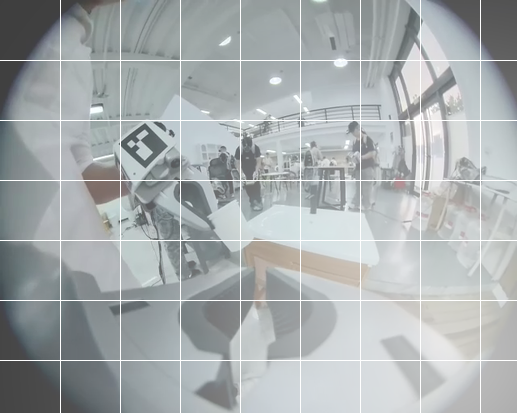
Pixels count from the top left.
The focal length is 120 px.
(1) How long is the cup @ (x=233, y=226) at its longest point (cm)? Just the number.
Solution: 8.6
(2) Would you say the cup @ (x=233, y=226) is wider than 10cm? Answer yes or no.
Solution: No
